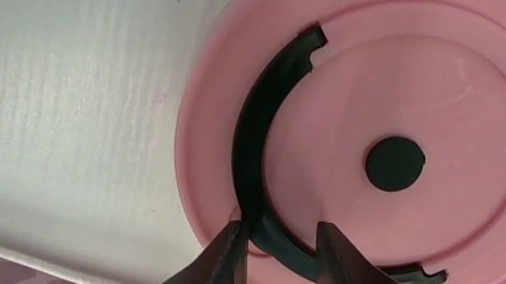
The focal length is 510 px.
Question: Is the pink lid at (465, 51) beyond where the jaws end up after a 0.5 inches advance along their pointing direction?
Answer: yes

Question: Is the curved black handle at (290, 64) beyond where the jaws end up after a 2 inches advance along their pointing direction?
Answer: no

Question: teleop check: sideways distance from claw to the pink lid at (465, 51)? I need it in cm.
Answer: 5.1 centimetres to the right, more or less.

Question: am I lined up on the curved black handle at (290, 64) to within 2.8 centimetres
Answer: no

